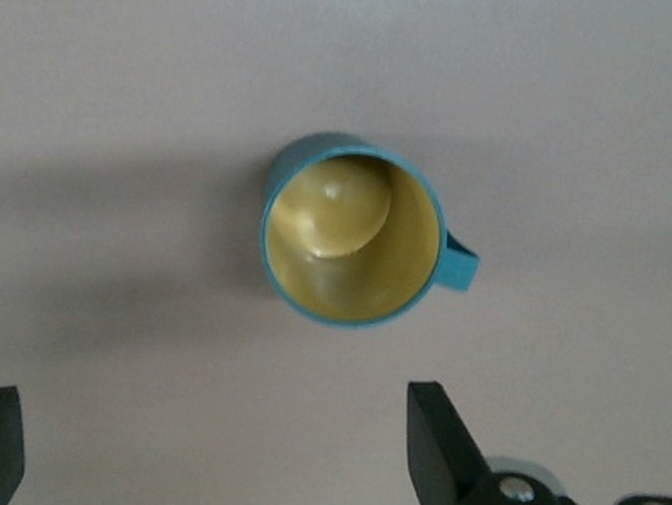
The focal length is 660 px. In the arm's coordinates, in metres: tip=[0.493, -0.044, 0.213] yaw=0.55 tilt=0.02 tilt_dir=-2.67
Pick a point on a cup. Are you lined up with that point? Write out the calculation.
Cup: at (351, 239)
Where the gripper would land: (244, 217)
Offset right in the picture: about 0.062 m
Offset up in the picture: about -0.013 m
Picture right, in the arm's axes = (cos(yaw), sin(yaw)) = (cos(0.55), sin(0.55)) = (0.853, 0.523)
Picture up, in the arm's axes = (-sin(yaw), cos(yaw)) = (-0.523, 0.853)
Move = offset right * picture right + offset up * picture up = 0.062 * (0.853, 0.523) + (-0.013) * (-0.523, 0.853) = (0.060, 0.021) m
Goal = tip + move = (0.493, -0.044) + (0.060, 0.021) = (0.553, -0.023) m
Distance to move = sqrt(0.060^2 + 0.021^2) = 0.064 m
Lined up (within 0.02 m)? 0.064 >= 0.02, so no
